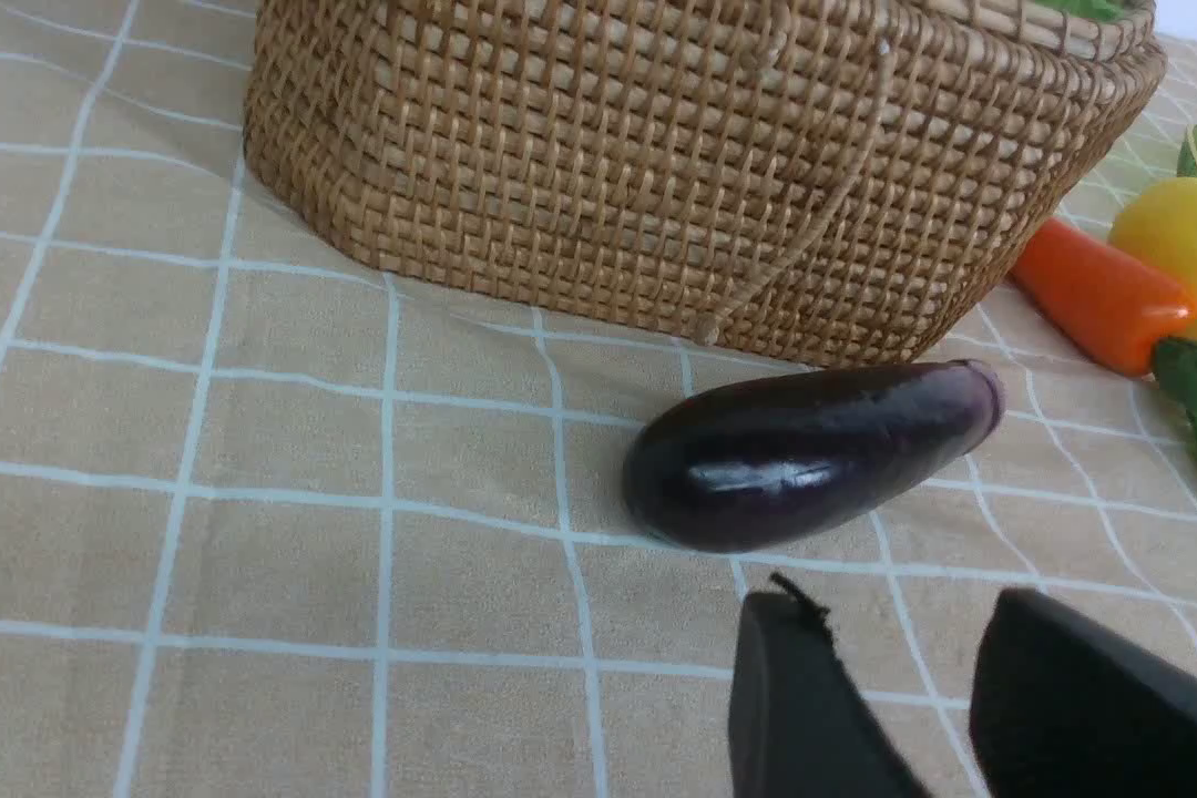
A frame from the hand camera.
The real-world width of the dark eggplant is close to 1.7 in.
Given the carrot and the dark eggplant, the farther one from the lens is the carrot.
